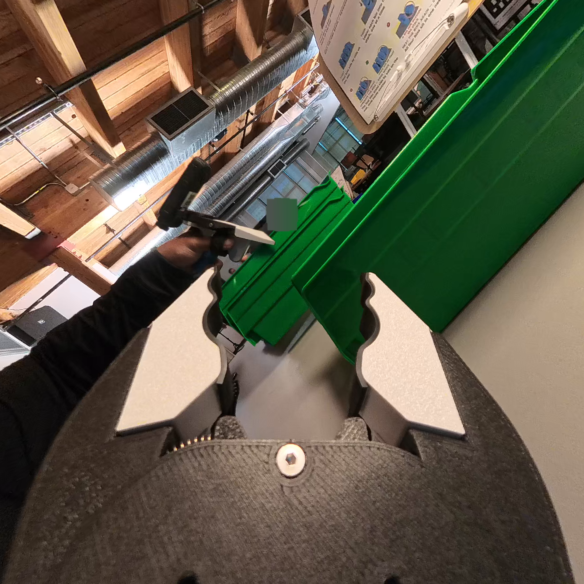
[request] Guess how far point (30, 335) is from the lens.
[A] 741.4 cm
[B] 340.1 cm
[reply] B
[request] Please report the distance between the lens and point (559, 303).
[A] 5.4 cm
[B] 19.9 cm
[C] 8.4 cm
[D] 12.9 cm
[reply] D
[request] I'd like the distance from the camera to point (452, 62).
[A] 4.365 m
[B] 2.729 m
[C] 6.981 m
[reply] A
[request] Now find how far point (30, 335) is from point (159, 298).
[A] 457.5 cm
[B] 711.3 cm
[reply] A
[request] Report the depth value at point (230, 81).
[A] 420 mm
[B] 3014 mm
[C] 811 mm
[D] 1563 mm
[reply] B
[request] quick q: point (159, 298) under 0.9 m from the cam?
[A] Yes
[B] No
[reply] A
